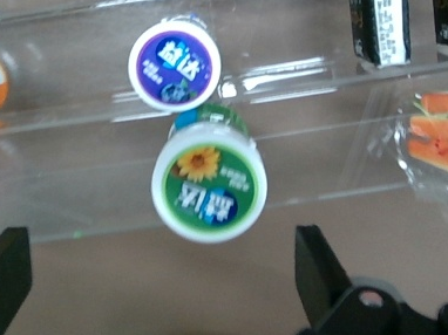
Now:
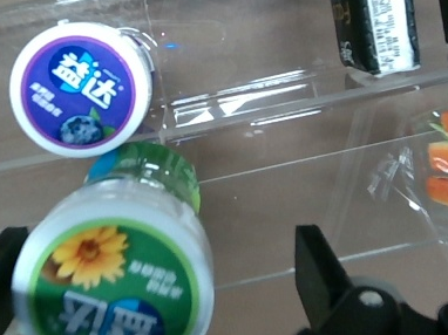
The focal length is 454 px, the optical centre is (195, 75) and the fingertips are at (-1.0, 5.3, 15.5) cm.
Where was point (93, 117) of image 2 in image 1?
[183, 85]
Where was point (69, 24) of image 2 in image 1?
[170, 22]
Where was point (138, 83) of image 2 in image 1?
[214, 64]
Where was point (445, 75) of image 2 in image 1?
[430, 68]
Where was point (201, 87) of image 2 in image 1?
[246, 66]
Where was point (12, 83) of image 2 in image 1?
[130, 60]
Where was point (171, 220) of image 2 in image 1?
[245, 146]
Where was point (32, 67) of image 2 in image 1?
[144, 50]
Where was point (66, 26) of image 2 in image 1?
[167, 23]
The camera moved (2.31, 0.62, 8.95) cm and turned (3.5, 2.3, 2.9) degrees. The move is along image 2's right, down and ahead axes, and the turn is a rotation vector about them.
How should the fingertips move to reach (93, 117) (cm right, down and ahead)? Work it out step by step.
In image 1: (183, 85)
Lens distortion: small
With the camera's turn undone = (183, 85) rotated by (-3.5, -2.3, -2.9) degrees = (166, 114)
Parallax in x = 166 − 93 = 73 px
Pixels from centre = 166 − 195 = -29 px
Depth = (focal length × move right − pixels from centre × move ahead) / parallax = (454 × 2.31 − (-29) × 8.95) / 73 = (1048.74 − (-259.55)) / 73 = 1308.29 / 73 = 17.9 cm
Right of the camera = (x − centre x) × depth / focal length = (93 − 195) × 17.9 / 454 = -4.0 cm
Down from the camera = (y − centre y) × depth / focal length = (117 − 75) × 17.9 / 454 = 1.7 cm
From the fingertips = (right, down, depth) − fingertips = (-4.0, 1.7, 17.9) − (-1.0, 5.3, 15.5) = (-3.0, -3.6, 2.4) cm
Between the fingers? no
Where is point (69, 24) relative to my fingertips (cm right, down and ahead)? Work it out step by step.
In image 1: (170, 22)
Lens distortion: small
With the camera's turn undone = (170, 22) rotated by (-3.5, -2.3, -2.9) degrees = (150, 52)
Parallax in x = 150 − 69 = 81 px
Pixels from centre = 150 − 195 = -45 px
Depth = (focal length × move right − pixels from centre × move ahead) / parallax = (454 × 2.31 − (-45) × 8.95) / 81 = (1048.74 − (-402.75)) / 81 = 1451.49 / 81 = 17.9 cm
Right of the camera = (x − centre x) × depth / focal length = (69 − 195) × 17.9 / 454 = -5.0 cm
Down from the camera = (y − centre y) × depth / focal length = (24 − 75) × 17.9 / 454 = -2.0 cm
From the fingertips = (right, down, depth) − fingertips = (-5.0, -2.0, 17.9) − (-1.0, 5.3, 15.5) = (-4.0, -7.3, 2.4) cm
Between the fingers? no
